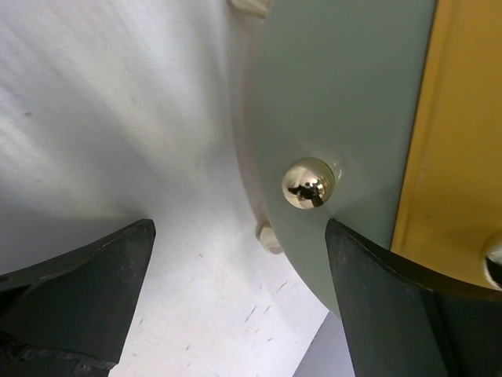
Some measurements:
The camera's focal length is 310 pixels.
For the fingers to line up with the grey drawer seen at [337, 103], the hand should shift 38 mm to the right.
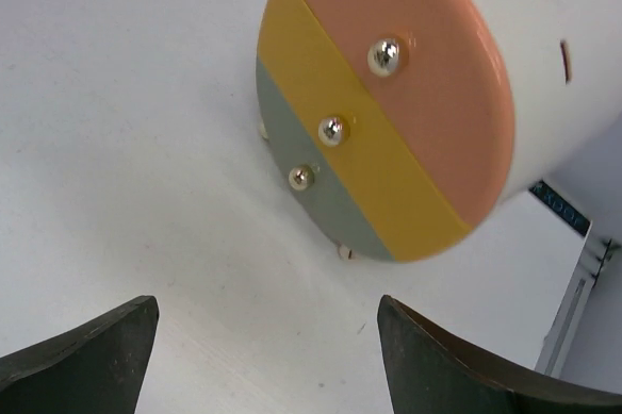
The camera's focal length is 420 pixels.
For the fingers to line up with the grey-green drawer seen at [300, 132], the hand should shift 18 mm to the right.
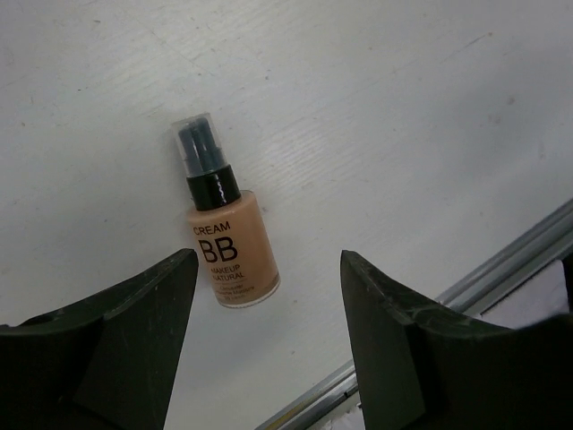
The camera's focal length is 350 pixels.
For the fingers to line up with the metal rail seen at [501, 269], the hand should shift 186 mm to the right.
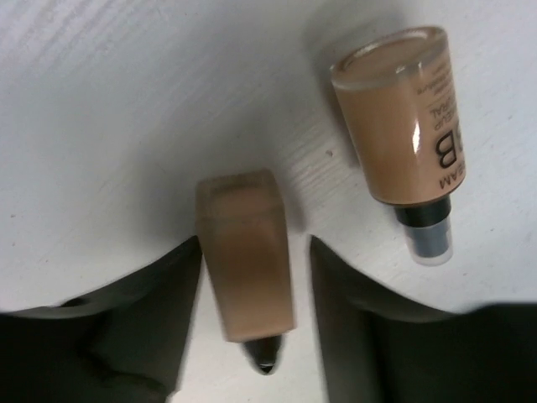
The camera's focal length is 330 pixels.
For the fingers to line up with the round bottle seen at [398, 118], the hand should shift 46 mm to the right.
